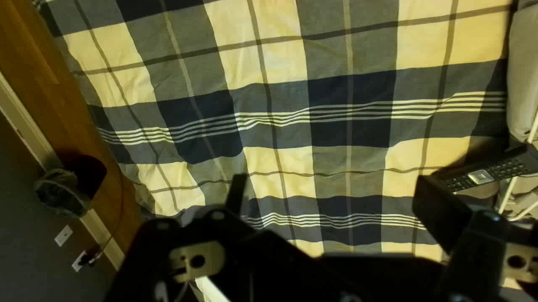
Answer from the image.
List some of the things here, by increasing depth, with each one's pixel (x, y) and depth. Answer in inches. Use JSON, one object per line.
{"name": "black remote control", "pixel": [522, 160], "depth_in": 20.5}
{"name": "plastic-lined trash bin", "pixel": [70, 191], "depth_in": 60.5}
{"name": "white wall outlet", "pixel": [62, 236], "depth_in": 67.6}
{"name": "black power plug", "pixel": [89, 259], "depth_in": 73.3}

